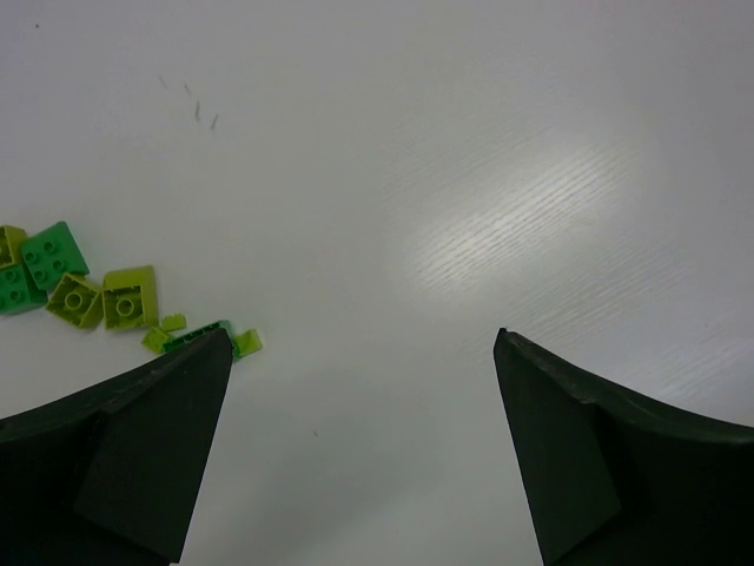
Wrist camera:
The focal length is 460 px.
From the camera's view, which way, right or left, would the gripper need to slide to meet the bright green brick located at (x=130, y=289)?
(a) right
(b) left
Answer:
(b) left
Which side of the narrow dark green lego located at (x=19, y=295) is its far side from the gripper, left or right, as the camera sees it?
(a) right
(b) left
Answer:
(b) left
